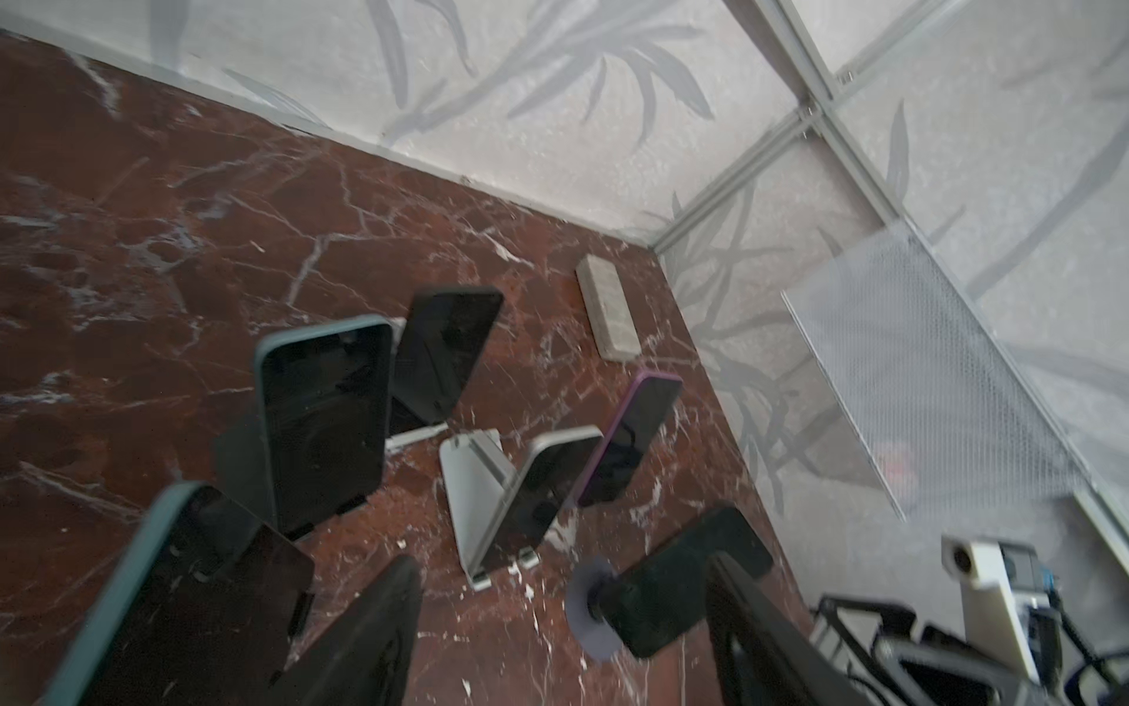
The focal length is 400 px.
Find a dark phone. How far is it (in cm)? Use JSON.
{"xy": [652, 604], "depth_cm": 34.2}
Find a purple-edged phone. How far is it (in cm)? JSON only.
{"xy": [652, 393], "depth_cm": 36.6}
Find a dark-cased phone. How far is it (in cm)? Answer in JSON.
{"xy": [323, 369], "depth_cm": 21.4}
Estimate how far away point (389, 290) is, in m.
0.411
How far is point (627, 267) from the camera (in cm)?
77.2
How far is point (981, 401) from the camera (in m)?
0.533
